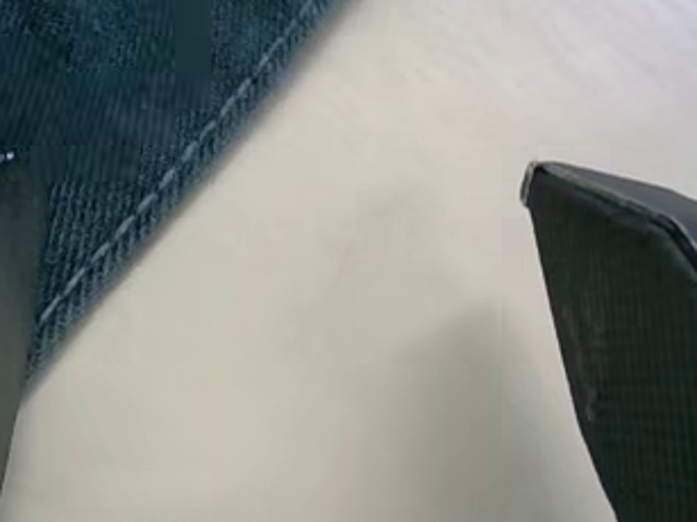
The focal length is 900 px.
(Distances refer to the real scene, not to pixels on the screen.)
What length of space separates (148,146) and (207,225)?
13 mm

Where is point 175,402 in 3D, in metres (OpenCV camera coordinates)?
(-0.020, 0.016, 0.100)

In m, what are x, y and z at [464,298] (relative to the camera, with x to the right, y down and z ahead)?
(0.014, 0.004, 0.115)

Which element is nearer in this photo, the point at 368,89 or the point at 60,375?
the point at 60,375

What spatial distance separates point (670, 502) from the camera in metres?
0.08

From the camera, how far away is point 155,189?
0.11 metres

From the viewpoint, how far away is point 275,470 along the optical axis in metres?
0.10

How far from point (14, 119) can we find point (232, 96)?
0.03m

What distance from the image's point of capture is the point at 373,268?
11.4cm

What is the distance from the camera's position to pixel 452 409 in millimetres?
107

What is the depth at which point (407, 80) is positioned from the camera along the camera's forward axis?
129 millimetres

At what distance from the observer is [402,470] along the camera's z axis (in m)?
0.10

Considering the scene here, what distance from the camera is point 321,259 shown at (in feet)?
0.37

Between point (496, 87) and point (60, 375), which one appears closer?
point (60, 375)

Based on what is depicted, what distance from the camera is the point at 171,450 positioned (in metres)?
0.10

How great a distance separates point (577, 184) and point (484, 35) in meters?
0.05

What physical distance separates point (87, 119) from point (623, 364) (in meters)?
0.07

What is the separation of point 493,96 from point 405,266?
0.03 meters

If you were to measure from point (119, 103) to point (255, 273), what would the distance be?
2.9cm

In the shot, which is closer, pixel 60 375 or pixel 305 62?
pixel 60 375

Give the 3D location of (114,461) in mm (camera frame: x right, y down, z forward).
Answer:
(-25, 21, 94)
